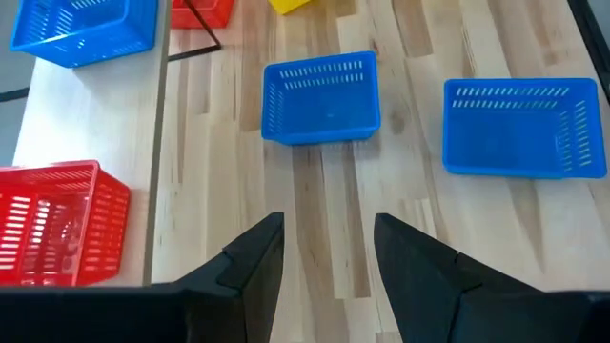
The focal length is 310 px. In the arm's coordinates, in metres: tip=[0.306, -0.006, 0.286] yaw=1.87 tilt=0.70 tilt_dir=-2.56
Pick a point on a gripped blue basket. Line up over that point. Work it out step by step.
Gripped blue basket: at (524, 123)
Going straight down, the gripper lands at: (373, 262)
Offset right in the image ≈ 0.203 m
Offset up in the image ≈ 0.167 m
Image right, in the arm's axes = (cos(yaw), sin(yaw)) = (cos(1.87), sin(1.87)) = (-0.295, 0.956)
Image up, in the arm's axes = (-sin(yaw), cos(yaw)) = (-0.956, -0.295)
Move = offset right × image right + offset up × image up = 0.203 × (-0.295, 0.956) + 0.167 × (-0.956, -0.295) = (-0.220, 0.145) m
Target = tip + move = (0.306, -0.006) + (-0.220, 0.145) = (0.086, 0.139) m
Length of the move = √((-0.220)² + 0.145²) = 0.263 m
Lined up before moving (within 0.02 m)? 0.263 ≥ 0.02, so no
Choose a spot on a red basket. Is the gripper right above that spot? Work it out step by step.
Red basket: at (64, 200)
Going straight down, the gripper lands at: (373, 262)
Offset right in the image ≈ -0.323 m
Offset up in the image ≈ 0.064 m
Image right, in the arm's axes = (cos(yaw), sin(yaw)) = (cos(1.87), sin(1.87)) = (-0.295, 0.956)
Image up, in the arm's axes = (-sin(yaw), cos(yaw)) = (-0.956, -0.295)
Move = offset right × image right + offset up × image up = -0.323 × (-0.295, 0.956) + 0.064 × (-0.956, -0.295) = (0.034, -0.328) m
Target = tip + move = (0.306, -0.006) + (0.034, -0.328) = (0.340, -0.334) m
Length of the move = √(0.034² + (-0.328)²) = 0.330 m
Lined up (within 0.02 m)? 0.330 ≥ 0.02, so no
